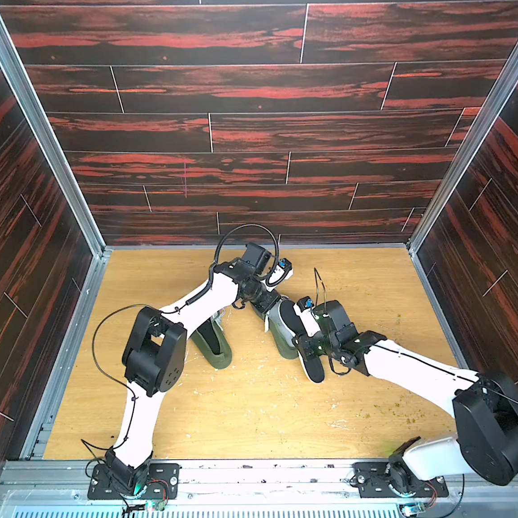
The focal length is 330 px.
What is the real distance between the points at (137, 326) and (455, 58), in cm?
93.7
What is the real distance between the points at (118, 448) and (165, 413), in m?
0.224
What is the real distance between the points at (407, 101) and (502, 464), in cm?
82.6
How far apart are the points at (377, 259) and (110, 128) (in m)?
0.964
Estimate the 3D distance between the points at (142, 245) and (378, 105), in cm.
89.7
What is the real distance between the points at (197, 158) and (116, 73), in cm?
28.2
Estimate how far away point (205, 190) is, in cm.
105.1
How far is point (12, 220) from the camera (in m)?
0.800
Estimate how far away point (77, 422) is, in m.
0.839
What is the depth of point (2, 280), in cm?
77.0
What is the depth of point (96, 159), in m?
0.975
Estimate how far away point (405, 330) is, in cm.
100.6
